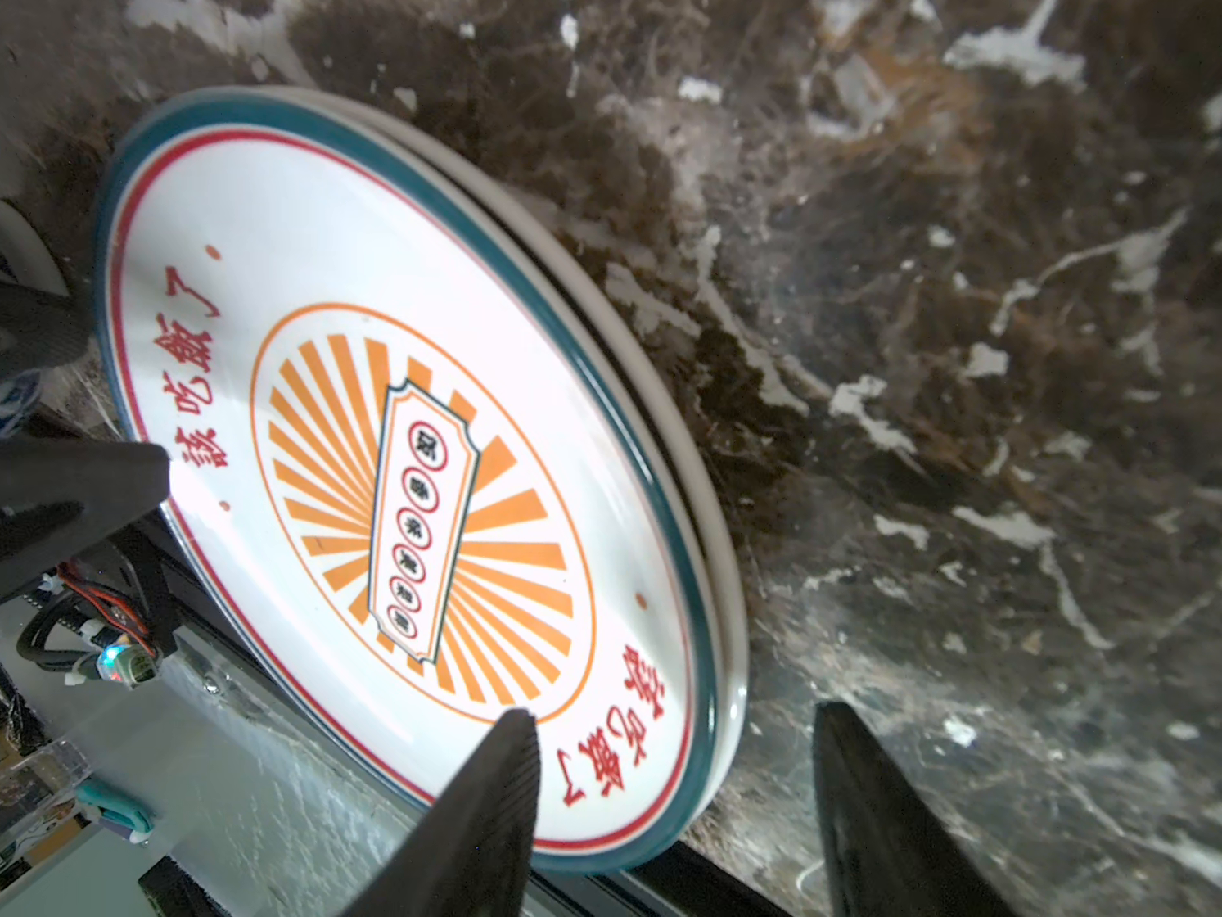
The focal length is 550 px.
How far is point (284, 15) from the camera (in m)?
0.110
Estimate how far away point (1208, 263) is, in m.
0.066
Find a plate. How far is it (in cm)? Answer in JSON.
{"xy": [430, 522], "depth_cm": 13.4}
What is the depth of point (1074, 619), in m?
0.088
